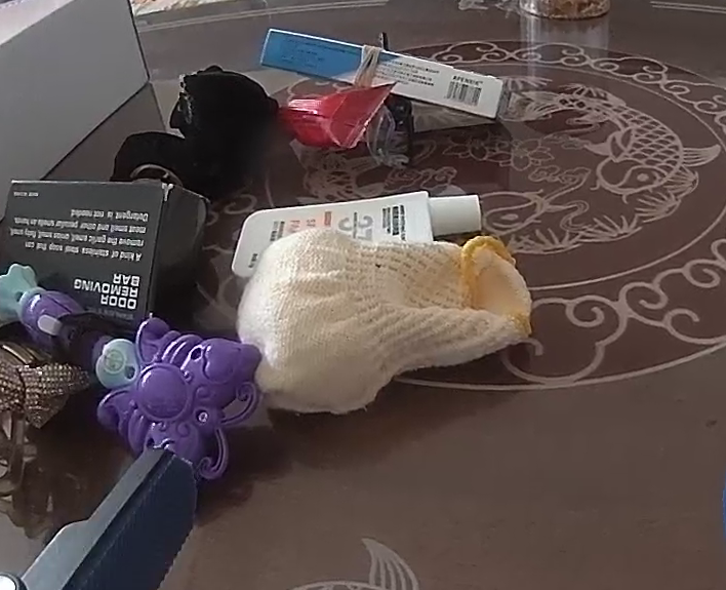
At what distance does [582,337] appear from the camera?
0.226 m

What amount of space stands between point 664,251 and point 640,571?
148 millimetres

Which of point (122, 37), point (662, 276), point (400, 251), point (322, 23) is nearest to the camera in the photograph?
point (400, 251)

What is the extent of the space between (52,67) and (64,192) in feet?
0.661

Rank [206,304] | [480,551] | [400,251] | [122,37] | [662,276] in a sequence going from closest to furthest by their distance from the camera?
[480,551] < [400,251] < [662,276] < [206,304] < [122,37]

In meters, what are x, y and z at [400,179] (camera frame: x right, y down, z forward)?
(0.019, -0.060, 0.324)

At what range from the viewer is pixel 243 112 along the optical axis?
31.6 centimetres

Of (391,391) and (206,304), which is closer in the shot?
(391,391)

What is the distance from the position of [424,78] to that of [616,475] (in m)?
0.229

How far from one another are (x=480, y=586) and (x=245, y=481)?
8.5 centimetres

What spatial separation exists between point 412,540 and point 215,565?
0.204 ft

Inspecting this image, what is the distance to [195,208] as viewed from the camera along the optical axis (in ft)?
0.828

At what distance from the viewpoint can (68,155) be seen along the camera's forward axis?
1.386ft

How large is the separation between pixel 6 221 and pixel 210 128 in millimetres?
117

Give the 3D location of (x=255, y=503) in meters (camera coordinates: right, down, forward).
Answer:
(-0.036, 0.068, 0.197)

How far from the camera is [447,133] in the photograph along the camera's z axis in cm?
35.2

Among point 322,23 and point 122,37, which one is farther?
point 322,23

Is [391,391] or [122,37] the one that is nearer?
[391,391]

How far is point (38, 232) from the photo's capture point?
0.834ft

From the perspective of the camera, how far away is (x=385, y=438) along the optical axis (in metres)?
0.209

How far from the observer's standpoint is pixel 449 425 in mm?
208

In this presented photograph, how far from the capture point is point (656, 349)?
214 millimetres

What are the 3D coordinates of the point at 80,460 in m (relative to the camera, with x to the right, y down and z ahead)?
(-0.110, 0.063, 0.219)
